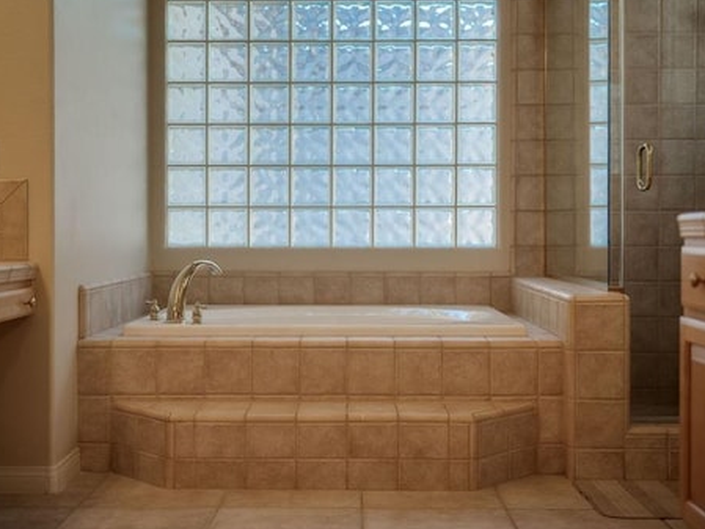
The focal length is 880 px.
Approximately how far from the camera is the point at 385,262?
12.9 ft

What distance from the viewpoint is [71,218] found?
2.86 m

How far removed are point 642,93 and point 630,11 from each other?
11.8 inches

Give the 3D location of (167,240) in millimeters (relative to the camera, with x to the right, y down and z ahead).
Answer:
(-837, -106, 3933)

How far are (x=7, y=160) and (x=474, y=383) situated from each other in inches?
66.2

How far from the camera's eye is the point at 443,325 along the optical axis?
3.15m

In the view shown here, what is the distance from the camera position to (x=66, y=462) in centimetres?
283

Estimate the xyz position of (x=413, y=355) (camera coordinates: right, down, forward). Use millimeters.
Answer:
(208, 309, 2987)

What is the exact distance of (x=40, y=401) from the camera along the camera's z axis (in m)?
2.70

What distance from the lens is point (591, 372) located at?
2.90 m

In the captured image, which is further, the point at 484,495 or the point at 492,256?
the point at 492,256

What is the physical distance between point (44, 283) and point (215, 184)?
134cm

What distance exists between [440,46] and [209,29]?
3.39 ft

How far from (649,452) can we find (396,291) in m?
1.36

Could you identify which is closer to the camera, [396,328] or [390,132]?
[396,328]

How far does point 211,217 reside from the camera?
3.93 meters

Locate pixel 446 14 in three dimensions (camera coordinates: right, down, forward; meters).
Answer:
(0.42, -1.11, 3.89)

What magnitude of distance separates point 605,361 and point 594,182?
0.70 m

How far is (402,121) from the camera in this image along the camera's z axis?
3908mm

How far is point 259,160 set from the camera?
12.8 ft

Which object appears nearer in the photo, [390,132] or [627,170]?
[627,170]
